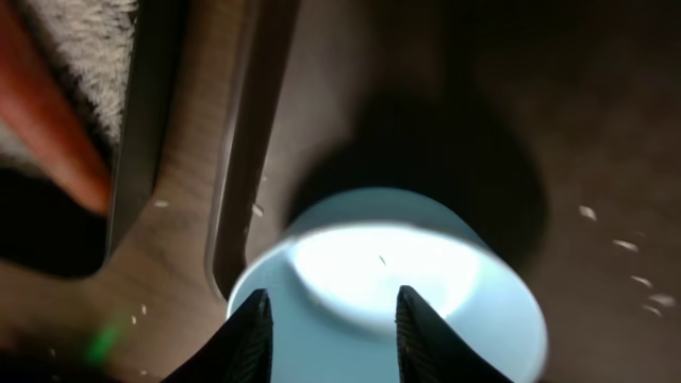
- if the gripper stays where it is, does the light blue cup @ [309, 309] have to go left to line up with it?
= no
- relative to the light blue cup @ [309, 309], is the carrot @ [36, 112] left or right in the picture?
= left
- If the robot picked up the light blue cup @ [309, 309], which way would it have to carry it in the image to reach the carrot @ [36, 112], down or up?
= up
